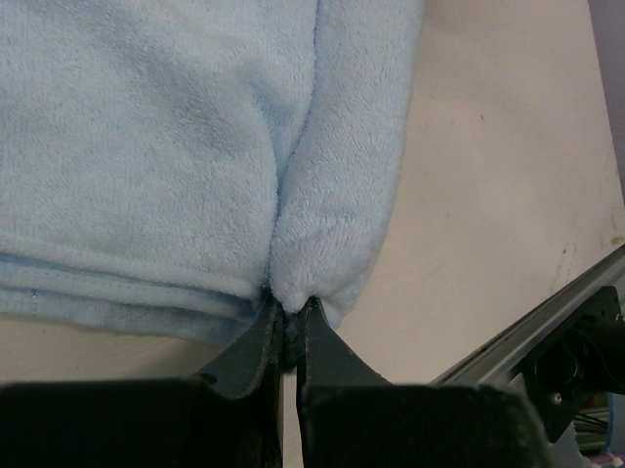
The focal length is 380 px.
How far back from the lens is the spot at pixel column 184, row 155? (in centimetres) Reply in plain English.
Estimated at 14.4 centimeters.
What's the range from the camera to the spot at pixel column 497, row 53? (in centimetres) Reply in plain English.
Roughly 32.6 centimeters from the viewpoint.
Depth estimate for the spot at pixel column 324, row 205, please. (in centimetres) Reply in plain English.
I'd say 14.6 centimeters.
Estimate the distance from the camera to the spot at pixel column 443, row 37. (in centimetres) Reply in plain English.
Approximately 27.9 centimeters.
The spot at pixel column 104, row 364 vs the spot at pixel column 514, row 314: is the first one nearer the camera? Write 1 for yes and 0 for no.
1
